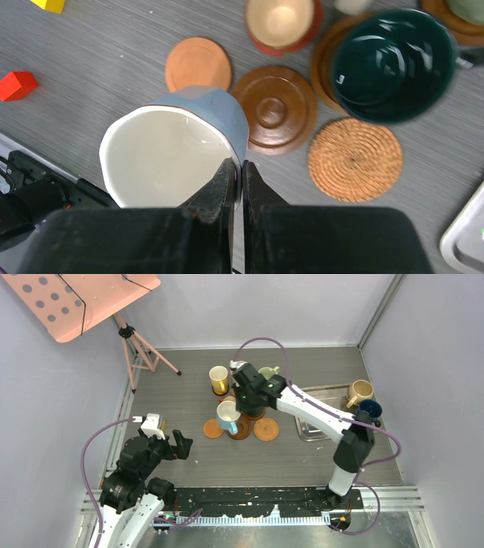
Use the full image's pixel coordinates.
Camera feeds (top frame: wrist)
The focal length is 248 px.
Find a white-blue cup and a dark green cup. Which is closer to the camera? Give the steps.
White-blue cup: at (171, 151), depth ~ 17.5 cm
Dark green cup: at (391, 62), depth ~ 24.4 cm
Comparison: 17.5 < 24.4
Closer: white-blue cup
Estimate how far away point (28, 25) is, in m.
0.360
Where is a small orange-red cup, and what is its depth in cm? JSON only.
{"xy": [283, 20], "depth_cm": 22.9}
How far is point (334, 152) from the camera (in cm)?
30.0
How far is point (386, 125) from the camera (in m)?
0.199
